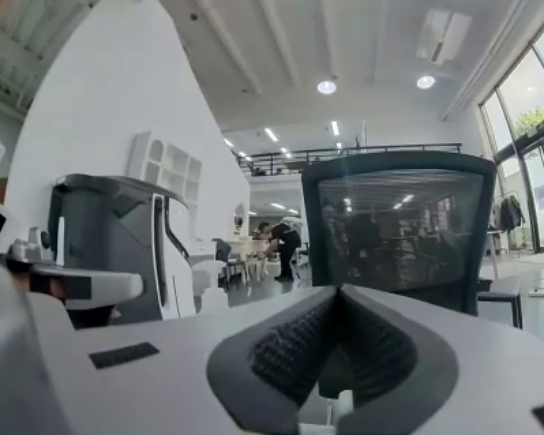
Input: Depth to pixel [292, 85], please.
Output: 6.64 metres
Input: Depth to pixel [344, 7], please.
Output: 3.40 metres
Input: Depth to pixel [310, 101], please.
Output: 6.61 metres
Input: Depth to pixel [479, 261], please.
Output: 0.37 metres
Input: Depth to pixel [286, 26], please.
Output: 4.50 metres
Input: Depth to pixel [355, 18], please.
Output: 3.61 metres
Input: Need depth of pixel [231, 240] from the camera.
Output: 4.04 metres
